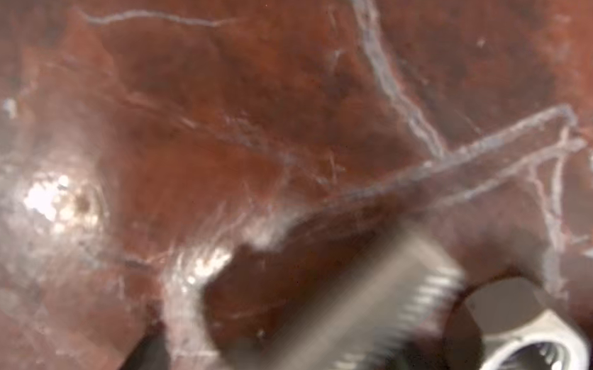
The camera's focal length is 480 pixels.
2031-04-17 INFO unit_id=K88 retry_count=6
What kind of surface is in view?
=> It is a glossy reddish-brown surface with pale, marble-like veins.
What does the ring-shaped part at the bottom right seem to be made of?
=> Shiny metal
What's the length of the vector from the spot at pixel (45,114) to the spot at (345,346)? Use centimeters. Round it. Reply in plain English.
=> A straight line from the spot at pixel (45,114) to the spot at (345,346) would be 6 cm long.
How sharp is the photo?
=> Rather blurry
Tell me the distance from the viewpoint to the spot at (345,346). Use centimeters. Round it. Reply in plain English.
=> The spot at (345,346) has a depth from the camera of 9 cm.
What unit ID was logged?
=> The logged unit ID is K88.
